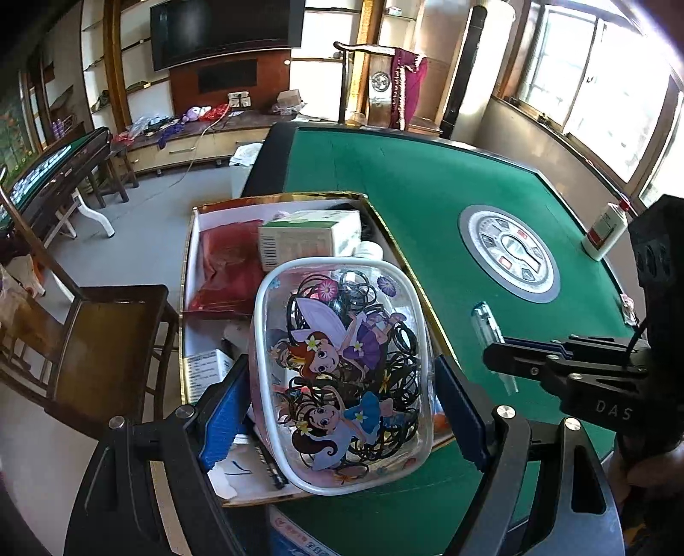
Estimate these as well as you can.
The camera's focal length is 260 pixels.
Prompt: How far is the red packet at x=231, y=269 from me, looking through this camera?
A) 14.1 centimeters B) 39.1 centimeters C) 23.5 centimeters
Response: C)

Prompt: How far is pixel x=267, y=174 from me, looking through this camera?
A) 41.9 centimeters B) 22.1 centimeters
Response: A)

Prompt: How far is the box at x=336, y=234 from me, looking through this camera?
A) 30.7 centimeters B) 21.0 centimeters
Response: B)

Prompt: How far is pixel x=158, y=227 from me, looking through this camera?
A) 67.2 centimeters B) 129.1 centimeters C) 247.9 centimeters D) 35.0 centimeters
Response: B)

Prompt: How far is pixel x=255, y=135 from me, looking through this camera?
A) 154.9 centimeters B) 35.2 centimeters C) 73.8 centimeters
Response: A)

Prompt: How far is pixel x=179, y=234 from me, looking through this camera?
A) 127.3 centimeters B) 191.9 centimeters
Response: A)

